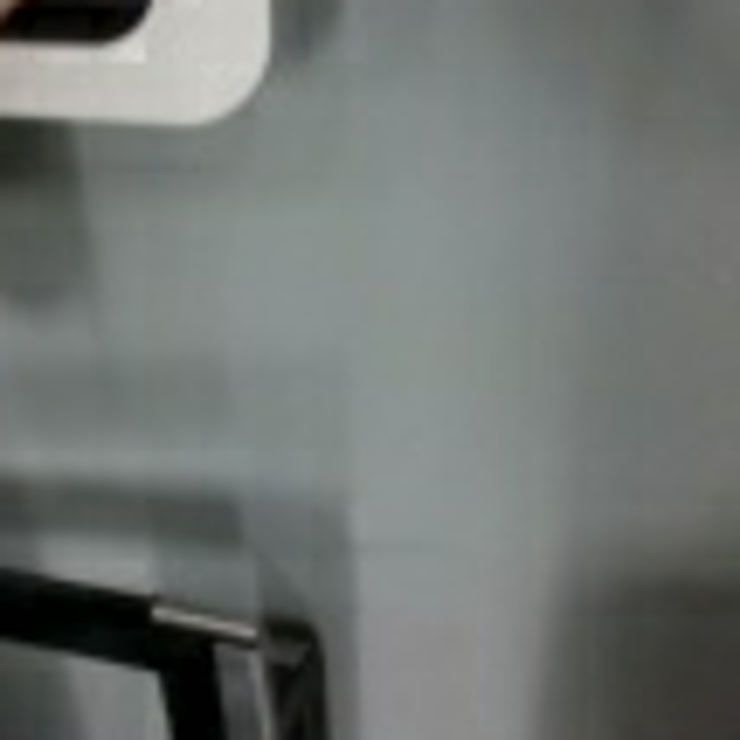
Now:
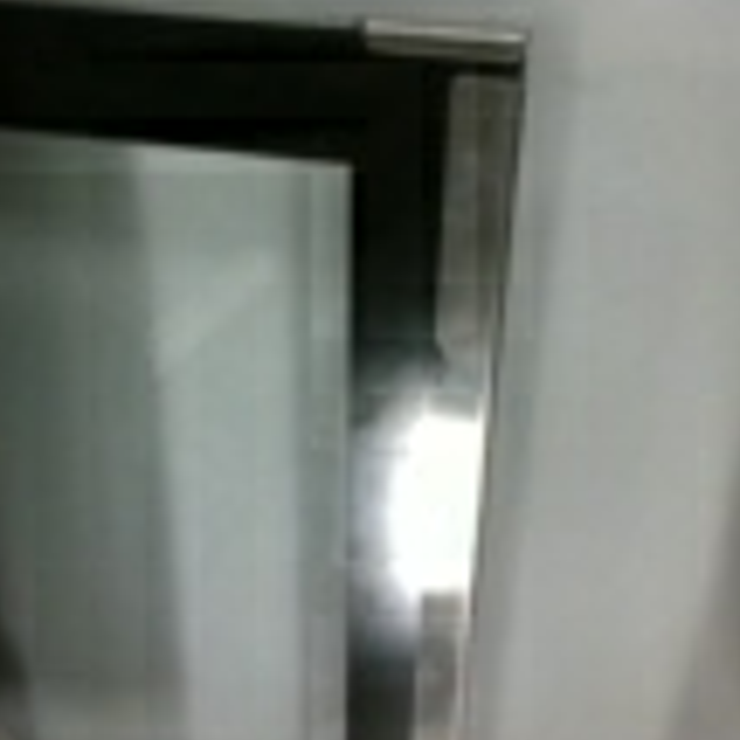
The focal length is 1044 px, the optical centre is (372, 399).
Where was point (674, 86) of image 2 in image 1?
[430, 551]
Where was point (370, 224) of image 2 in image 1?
[184, 703]
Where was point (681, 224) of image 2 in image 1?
[452, 631]
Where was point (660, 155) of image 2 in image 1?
[428, 590]
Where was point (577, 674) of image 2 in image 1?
out of view
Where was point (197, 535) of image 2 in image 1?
out of view
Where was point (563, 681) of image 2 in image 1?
out of view
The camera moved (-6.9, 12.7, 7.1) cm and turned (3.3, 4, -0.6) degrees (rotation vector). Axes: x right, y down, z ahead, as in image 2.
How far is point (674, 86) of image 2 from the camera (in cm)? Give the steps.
In image 1: (430, 551)
Lens distortion: small
Without the rotation = (430, 551) rotated by (-3.3, -4, 0.6) degrees = (355, 613)
Shift in y = 613 - 86 = 527 px
Pixels from centre = 613 - 399 = 214 px
Depth = (focal length · move down - pixels from centre · move ahead) / shift = (1044 · 12.7 - 214 · 7.1) / 527 = (13258.8 - 1519.4) / 527 = 11739.4 / 527 = 22.3 cm
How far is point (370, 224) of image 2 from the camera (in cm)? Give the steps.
In image 1: (184, 703)
Lens distortion: small
Without the rotation = (184, 703) rotated by (-3.3, -4, 0.6) degrees = (100, 772)
Shift in y = 772 - 224 = 548 px
Pixels from centre = 772 - 399 = 373 px
Depth = (focal length · move down - pixels from centre · move ahead) / shift = (1044 · 12.7 - 373 · 7.1) / 548 = (13258.8 - 2648.3) / 548 = 10610.5 / 548 = 19.4 cm
